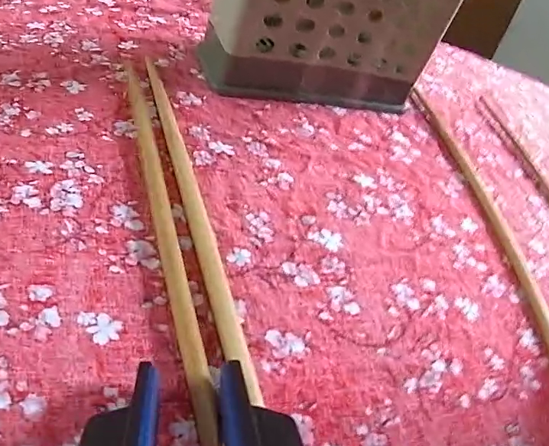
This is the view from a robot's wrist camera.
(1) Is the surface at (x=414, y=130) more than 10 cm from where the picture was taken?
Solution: Yes.
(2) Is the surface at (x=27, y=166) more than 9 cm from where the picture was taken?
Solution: Yes.
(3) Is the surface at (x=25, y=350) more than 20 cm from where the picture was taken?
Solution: No.
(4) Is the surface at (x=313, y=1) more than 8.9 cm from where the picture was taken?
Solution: Yes.
